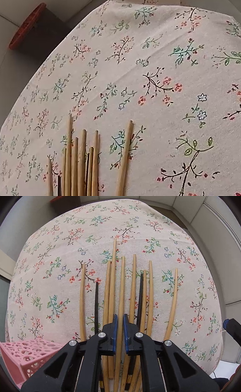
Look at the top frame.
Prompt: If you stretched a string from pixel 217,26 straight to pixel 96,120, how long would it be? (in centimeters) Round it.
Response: 19 cm

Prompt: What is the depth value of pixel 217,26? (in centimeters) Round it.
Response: 23 cm

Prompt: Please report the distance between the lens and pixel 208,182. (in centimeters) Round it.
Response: 15 cm

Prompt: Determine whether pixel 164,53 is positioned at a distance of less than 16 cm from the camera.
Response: No

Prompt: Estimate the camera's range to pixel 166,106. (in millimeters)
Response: 219 mm

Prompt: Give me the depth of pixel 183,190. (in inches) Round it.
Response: 7 in

